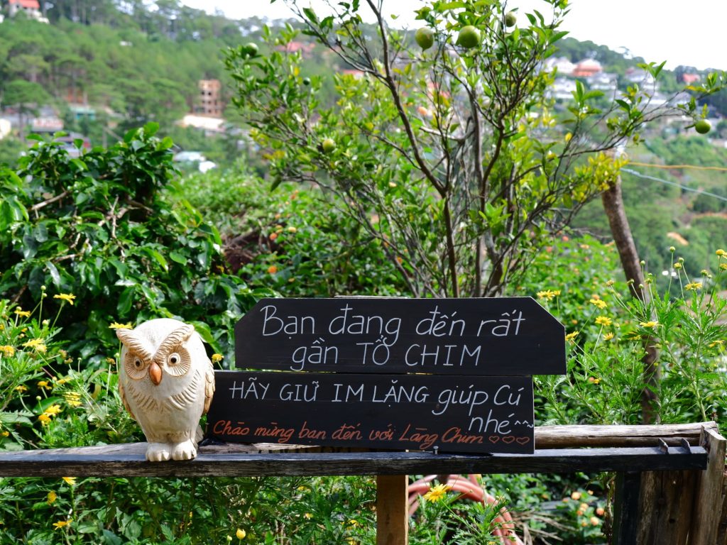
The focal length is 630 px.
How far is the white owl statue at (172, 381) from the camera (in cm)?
139.8
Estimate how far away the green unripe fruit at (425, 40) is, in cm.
207.6
